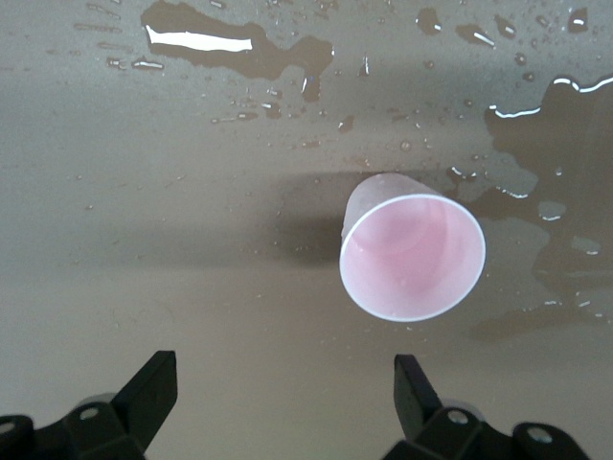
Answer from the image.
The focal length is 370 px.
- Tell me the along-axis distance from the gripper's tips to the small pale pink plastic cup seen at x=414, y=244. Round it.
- Around 0.11 meters forward.
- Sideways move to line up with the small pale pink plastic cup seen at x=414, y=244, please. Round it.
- Roughly 0.09 meters to the right.
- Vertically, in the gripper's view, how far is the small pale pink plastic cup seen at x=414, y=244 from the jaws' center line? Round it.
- Go 0.05 meters up.
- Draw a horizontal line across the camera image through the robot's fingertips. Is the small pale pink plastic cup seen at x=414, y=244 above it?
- Yes.
